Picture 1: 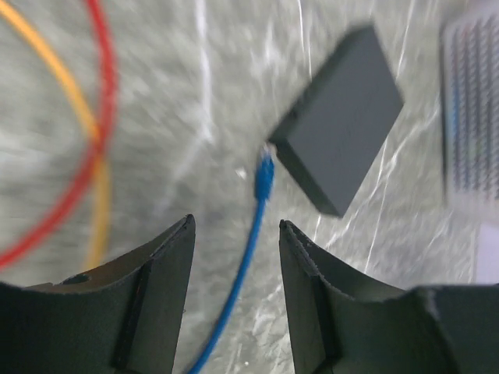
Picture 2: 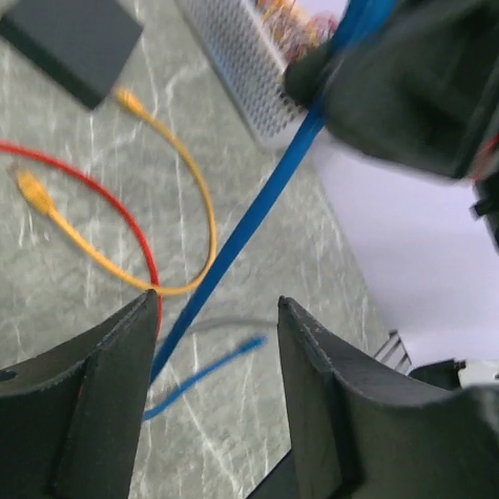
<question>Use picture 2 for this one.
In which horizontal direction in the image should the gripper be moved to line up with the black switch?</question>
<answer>left</answer>
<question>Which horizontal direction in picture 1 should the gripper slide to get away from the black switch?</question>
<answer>left</answer>
